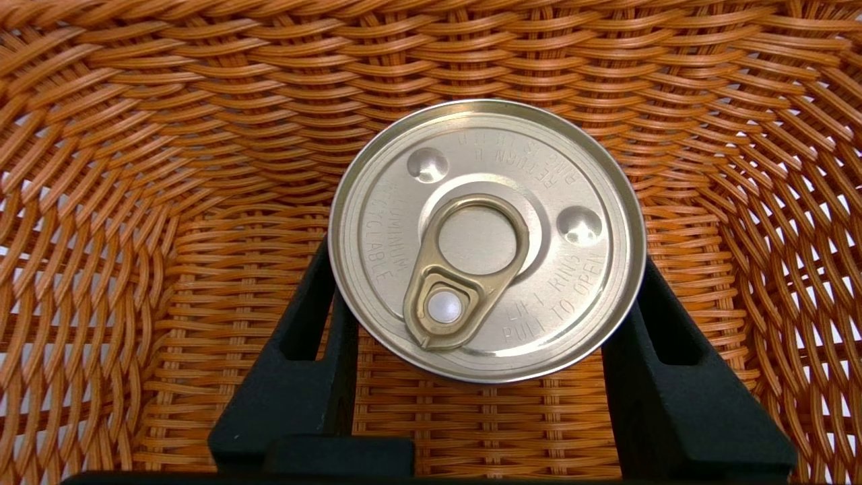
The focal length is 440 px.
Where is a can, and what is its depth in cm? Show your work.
Pixel: (489, 234)
Edge pixels: (328, 241), (645, 241)
Apparent span = 645 - 328 = 317 px
Physical span ≈ 6.9 cm
Depth = focal length * physical span / apparent span = 440 * 6.9 / 317 = 9.6 cm
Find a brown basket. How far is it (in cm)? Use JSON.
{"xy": [192, 110], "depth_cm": 15.6}
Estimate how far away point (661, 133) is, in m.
0.163
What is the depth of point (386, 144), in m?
0.103
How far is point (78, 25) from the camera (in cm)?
12.9
